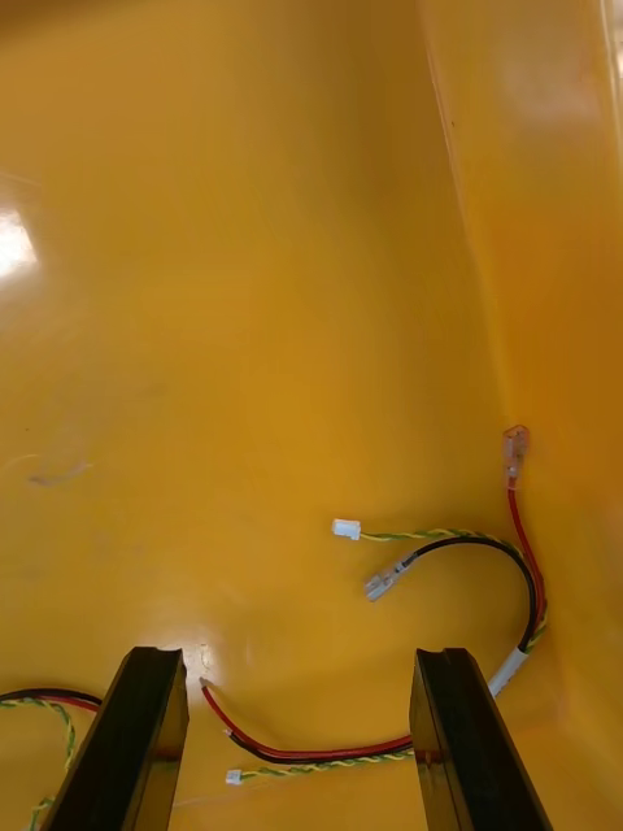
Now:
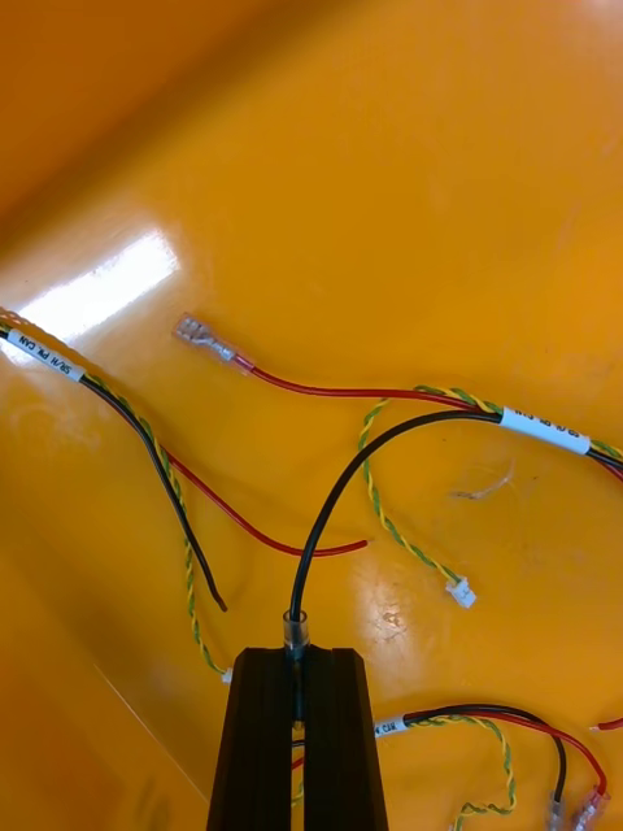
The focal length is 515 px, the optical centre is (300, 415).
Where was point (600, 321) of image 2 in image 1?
[153, 351]
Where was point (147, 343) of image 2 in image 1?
out of view
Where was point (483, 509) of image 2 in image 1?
[58, 496]
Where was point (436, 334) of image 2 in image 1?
[26, 334]
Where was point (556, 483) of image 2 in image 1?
[118, 481]
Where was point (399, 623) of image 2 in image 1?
out of view
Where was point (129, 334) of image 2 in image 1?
out of view
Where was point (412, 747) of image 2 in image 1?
out of view
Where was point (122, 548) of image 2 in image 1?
out of view
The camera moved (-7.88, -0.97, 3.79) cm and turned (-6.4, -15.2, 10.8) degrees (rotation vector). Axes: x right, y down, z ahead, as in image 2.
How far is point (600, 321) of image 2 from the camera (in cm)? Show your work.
Match in image 1: (153, 351)
Lens distortion: small
With the camera's turn undone = (153, 351) rotated by (6.4, 15.2, -10.8) degrees = (277, 311)
Disparity in x = 277 − 600 = -323 px
Pixels from centre = 277 − 300 = -23 px
Depth = (focal length × move right − pixels from centre × move ahead) ÷ disparity = (515 × (-7.88) − (-23) × 3.79) ÷ (-323) = (-4058.2 − (-87.17)) ÷ (-323) = -3971.03 ÷ (-323) = 12.3 cm
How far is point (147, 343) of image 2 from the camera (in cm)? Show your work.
Match in image 1: out of view, so can't triangulate
Depth ≈ 14.2 cm
